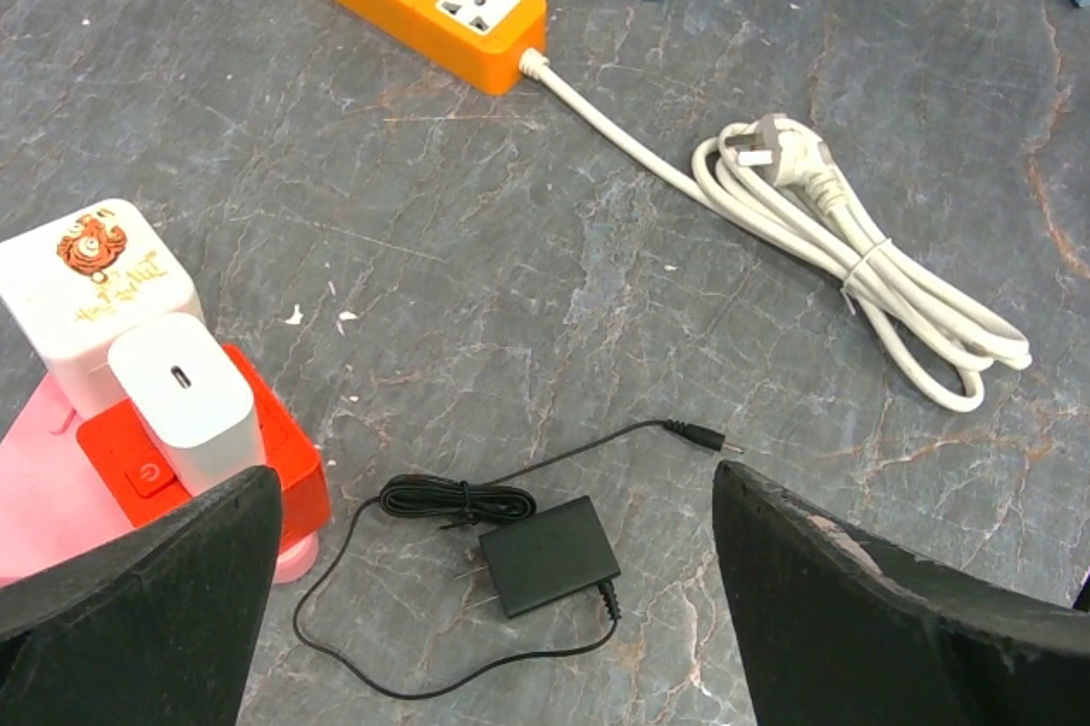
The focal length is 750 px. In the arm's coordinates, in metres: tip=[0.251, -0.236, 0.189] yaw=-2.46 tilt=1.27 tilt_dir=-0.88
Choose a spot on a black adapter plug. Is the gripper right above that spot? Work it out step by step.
Black adapter plug: at (549, 554)
Going straight down, the gripper lands at: (509, 585)
Offset right in the image ≈ 0.016 m
Offset up in the image ≈ 0.012 m
Image right, in the arm's axes = (cos(yaw), sin(yaw)) = (cos(-2.46), sin(-2.46)) = (-0.777, -0.630)
Image up, in the arm's axes = (-sin(yaw), cos(yaw)) = (0.630, -0.777)
Move = offset right · image right + offset up · image up = 0.016 · (-0.777, -0.630) + 0.012 · (0.630, -0.777) = (-0.005, -0.019) m
New position = tip + move = (0.251, -0.236) + (-0.005, -0.019) = (0.246, -0.255) m
Distance to move = √((-0.005)² + (-0.019)²) = 0.01965 m
Lined up (within 0.02 m)? 0.01965 < 0.02, so yes
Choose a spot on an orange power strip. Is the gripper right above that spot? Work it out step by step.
Orange power strip: at (468, 16)
Going straight down, the gripper lands at: (509, 585)
Offset right in the image ≈ -0.018 m
Offset up in the image ≈ 0.284 m
Image right, in the arm's axes = (cos(yaw), sin(yaw)) = (cos(-2.46), sin(-2.46)) = (-0.777, -0.630)
Image up, in the arm's axes = (-sin(yaw), cos(yaw)) = (0.630, -0.777)
Move = offset right · image right + offset up · image up = -0.018 · (-0.777, -0.630) + 0.284 · (0.630, -0.777) = (0.193, -0.209) m
New position = tip + move = (0.251, -0.236) + (0.193, -0.209) = (0.444, -0.445) m
Distance to move = √(0.193² + (-0.209)²) = 0.284 m
Lined up (within 0.02 m)? 0.284 ≥ 0.02, so no
